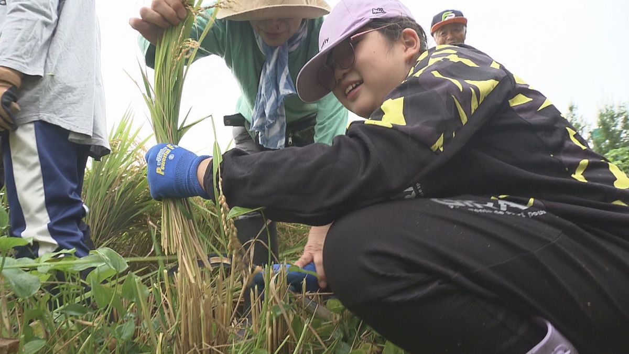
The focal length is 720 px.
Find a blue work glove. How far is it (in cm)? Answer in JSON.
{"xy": [292, 278], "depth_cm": 178.9}
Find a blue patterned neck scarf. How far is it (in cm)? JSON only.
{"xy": [274, 90], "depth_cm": 229.7}
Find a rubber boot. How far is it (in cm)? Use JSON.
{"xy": [258, 237], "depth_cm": 218.0}
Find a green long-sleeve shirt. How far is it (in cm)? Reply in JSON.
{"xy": [251, 68], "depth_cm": 235.0}
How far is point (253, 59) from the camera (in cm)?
235.6
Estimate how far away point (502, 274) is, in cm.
148.6
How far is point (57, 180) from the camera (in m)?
2.136
